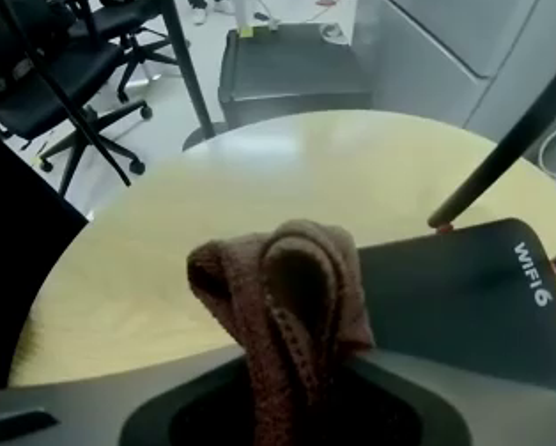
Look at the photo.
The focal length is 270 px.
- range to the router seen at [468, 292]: 12.5cm
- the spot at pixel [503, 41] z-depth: 26.4cm
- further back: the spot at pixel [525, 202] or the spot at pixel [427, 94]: the spot at pixel [427, 94]
